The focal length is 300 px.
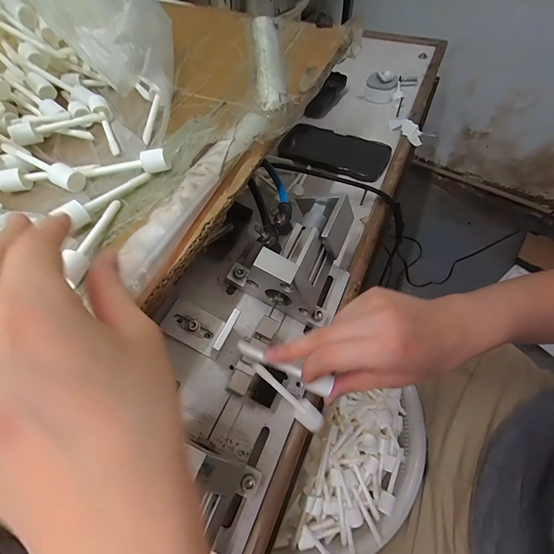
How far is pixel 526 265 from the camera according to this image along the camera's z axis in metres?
1.173

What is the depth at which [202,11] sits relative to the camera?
408mm

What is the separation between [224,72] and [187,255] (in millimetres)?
244

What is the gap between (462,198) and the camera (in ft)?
4.442

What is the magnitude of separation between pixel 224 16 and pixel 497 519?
2.116 ft

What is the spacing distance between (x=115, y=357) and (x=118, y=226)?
164 mm

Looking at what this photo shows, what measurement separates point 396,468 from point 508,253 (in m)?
0.859

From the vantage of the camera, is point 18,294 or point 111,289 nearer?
point 18,294

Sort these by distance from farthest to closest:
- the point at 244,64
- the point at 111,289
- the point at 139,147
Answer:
1. the point at 244,64
2. the point at 139,147
3. the point at 111,289

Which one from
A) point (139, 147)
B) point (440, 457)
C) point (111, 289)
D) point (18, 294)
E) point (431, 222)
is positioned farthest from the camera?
point (431, 222)

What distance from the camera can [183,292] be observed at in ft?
0.960

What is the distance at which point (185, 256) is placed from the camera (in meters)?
0.217

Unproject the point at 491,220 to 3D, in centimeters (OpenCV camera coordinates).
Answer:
(90.7, -24.1, 127.9)

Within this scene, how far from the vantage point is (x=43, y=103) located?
0.303m

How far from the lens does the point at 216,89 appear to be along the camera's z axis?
12.74 inches

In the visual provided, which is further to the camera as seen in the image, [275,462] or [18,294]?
[275,462]

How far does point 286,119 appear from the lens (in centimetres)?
27.8

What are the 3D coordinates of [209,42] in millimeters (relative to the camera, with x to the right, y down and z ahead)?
(-82, -288, 371)

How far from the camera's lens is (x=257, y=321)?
1.003ft

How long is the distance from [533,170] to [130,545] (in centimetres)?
146.4

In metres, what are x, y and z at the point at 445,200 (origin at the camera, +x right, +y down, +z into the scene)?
(0.770, -0.349, 1.381)

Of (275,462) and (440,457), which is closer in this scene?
(275,462)

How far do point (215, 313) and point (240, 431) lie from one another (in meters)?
0.108
